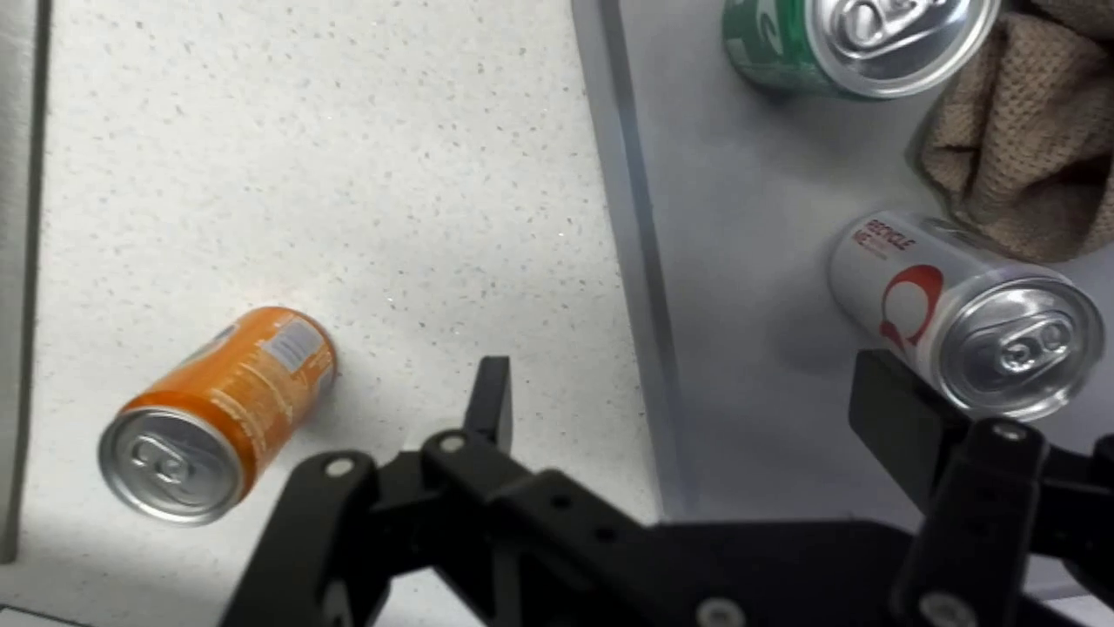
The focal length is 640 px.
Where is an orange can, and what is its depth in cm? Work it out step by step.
Pixel: (253, 384)
Endpoints: (122, 500), (330, 340)
Size in the image = sqrt((330 - 122)**2 + (500 - 340)**2) = 262 px
Actual size ~ 11.2 cm
Distance = focal length * actual size / size in the image = 640 * 11.2 / 262 = 27.4 cm
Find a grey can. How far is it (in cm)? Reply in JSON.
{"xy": [905, 279], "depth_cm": 24.2}
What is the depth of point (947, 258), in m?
0.231
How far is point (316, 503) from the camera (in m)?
0.097
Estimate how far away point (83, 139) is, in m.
0.301
